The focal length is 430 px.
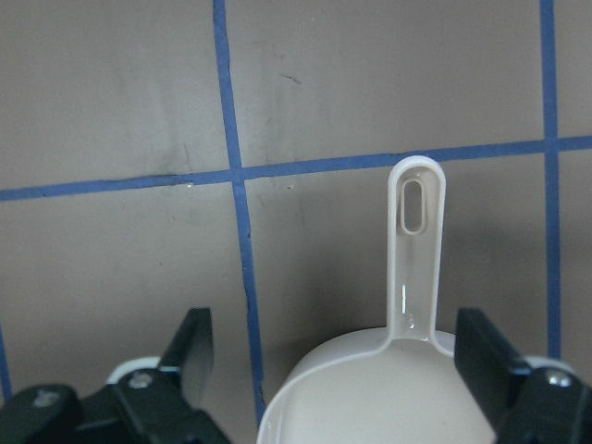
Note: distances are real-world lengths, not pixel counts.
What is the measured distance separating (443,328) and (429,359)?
2.6cm

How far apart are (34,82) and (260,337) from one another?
286mm

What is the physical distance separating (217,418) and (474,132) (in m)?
0.308

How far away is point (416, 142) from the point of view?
32.5 centimetres

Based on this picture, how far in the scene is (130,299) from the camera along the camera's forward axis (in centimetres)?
36.2

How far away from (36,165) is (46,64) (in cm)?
8.5

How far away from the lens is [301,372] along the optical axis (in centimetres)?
32.8

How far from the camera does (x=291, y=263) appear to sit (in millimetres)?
343

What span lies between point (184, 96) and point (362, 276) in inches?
7.91

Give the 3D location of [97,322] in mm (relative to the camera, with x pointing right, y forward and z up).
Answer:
(-174, 367, -87)

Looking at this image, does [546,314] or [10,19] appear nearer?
[546,314]

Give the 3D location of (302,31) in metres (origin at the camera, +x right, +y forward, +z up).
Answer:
(0.002, 0.328, 0.145)

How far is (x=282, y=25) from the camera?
1.079 ft

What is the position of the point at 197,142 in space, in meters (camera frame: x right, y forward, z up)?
(-0.082, 0.344, 0.063)

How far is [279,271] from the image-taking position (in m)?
0.345

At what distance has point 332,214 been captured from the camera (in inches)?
13.25

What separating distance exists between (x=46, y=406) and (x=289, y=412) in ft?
0.928

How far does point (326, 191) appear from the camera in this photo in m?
0.336

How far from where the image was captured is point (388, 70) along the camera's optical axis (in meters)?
0.323

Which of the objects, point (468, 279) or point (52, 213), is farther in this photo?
point (52, 213)
